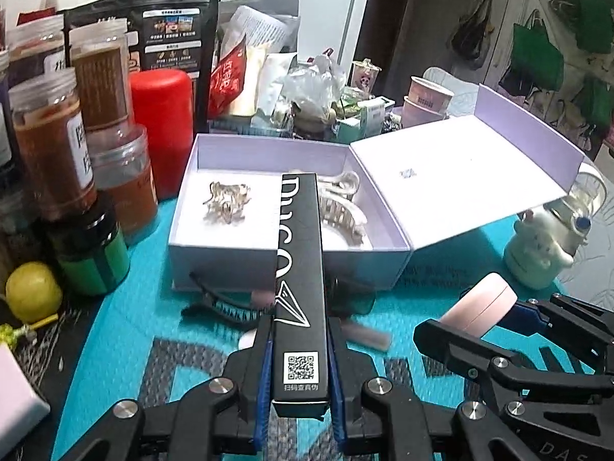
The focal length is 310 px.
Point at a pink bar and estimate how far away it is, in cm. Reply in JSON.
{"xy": [362, 335], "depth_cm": 26.1}
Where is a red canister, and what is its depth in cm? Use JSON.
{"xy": [163, 124], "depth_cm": 31.1}
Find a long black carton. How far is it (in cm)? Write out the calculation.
Pixel: (301, 277)
Opposite edges: (275, 295), (324, 295)
Size in pixels = 324 − 275 = 49 px
True size ≈ 1.7 cm
Distance = focal length × true size / size in pixels = 310 × 1.7 / 49 = 10.8 cm
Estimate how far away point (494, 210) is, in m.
0.28
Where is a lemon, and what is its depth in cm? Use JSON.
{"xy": [33, 292], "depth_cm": 19.3}
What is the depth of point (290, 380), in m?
0.09
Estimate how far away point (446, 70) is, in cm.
220.4
